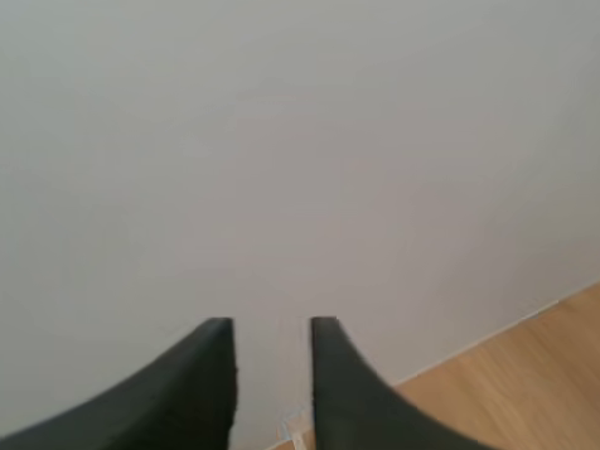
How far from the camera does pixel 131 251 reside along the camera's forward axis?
36.5 cm

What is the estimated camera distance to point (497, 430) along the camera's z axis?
1.568 feet

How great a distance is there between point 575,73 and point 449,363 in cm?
33.3

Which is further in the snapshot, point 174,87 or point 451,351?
point 451,351

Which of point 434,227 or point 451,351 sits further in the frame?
point 451,351

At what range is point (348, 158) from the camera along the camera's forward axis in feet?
1.210

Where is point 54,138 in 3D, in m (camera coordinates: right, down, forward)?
(-0.149, -0.053, 0.302)

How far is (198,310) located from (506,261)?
0.998ft

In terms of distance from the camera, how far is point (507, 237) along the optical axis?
468 millimetres

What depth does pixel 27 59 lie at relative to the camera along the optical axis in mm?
273

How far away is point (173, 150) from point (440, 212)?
233 mm

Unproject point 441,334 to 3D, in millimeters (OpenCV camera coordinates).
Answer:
(154, 119, 525)

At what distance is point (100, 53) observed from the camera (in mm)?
281

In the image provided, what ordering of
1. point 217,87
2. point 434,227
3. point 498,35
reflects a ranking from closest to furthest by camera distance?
point 217,87 → point 498,35 → point 434,227

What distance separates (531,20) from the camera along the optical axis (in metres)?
0.344

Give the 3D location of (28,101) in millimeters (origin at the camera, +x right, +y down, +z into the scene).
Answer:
(-156, -71, 286)

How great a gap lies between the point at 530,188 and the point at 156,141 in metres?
0.327

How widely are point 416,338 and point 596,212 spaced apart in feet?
0.742

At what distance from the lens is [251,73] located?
1.024 ft

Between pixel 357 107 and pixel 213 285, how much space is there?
18.3 cm

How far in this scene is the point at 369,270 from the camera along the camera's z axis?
1.454ft

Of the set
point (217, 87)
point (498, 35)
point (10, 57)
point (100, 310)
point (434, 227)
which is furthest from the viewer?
point (434, 227)

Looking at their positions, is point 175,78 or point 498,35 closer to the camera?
point 175,78
